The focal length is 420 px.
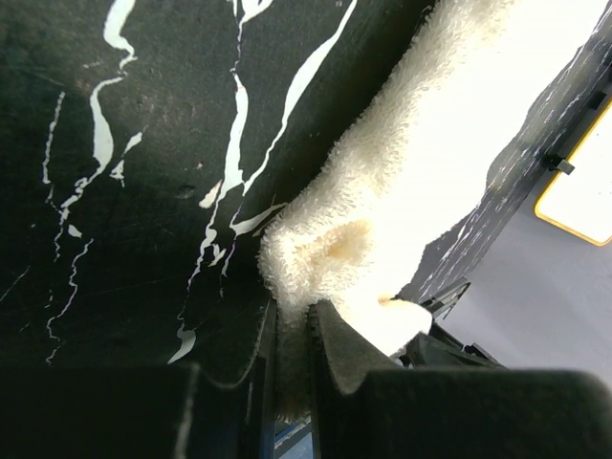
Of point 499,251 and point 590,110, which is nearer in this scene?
point 590,110

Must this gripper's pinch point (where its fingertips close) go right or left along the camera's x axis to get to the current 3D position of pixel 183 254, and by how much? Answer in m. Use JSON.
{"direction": "left", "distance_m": 0.026}

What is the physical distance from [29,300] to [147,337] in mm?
40

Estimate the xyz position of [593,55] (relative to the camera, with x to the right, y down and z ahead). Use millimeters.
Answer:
(275, -166, 398)

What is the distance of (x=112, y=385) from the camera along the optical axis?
3.2 centimetres

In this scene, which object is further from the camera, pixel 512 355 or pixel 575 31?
pixel 512 355

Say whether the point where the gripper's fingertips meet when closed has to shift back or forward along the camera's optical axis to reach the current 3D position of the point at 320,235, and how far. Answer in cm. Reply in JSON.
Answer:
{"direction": "back", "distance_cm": 2.3}

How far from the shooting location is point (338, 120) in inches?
4.79

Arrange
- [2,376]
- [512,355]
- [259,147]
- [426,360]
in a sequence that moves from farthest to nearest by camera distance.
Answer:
[512,355] → [426,360] → [259,147] → [2,376]

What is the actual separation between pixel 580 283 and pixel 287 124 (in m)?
0.778

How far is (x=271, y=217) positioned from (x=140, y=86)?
62 millimetres

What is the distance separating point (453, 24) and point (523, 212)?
738 mm

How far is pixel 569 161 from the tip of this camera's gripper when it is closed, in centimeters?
57.0

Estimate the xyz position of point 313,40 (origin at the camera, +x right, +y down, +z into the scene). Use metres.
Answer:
(0.002, -0.043, 0.094)

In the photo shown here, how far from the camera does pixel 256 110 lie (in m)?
0.093

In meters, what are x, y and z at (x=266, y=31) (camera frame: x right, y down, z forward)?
(-0.008, -0.040, 0.083)

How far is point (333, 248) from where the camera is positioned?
5.11 inches

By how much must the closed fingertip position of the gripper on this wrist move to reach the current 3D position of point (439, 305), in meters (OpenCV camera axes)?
(0.210, 0.097, 0.488)

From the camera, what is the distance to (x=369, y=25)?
0.107 m

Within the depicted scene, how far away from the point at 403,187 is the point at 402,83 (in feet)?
0.096

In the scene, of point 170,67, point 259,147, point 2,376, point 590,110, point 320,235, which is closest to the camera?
point 2,376

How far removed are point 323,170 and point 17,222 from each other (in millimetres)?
80

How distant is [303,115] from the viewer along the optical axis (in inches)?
4.25

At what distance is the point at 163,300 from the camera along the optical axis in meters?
0.108

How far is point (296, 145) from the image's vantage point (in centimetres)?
11.3

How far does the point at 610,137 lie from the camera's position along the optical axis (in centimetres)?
57.1

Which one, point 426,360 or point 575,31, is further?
point 426,360
